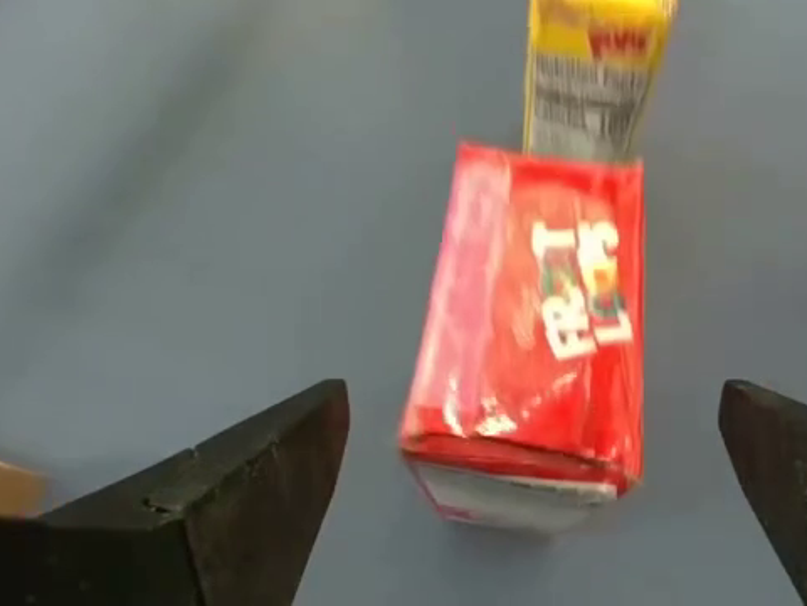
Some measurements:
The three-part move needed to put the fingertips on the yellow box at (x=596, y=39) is 22 millimeters to the right, 75 millimeters up and 80 millimeters forward.
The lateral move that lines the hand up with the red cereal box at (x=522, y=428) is 4 millimeters to the left.
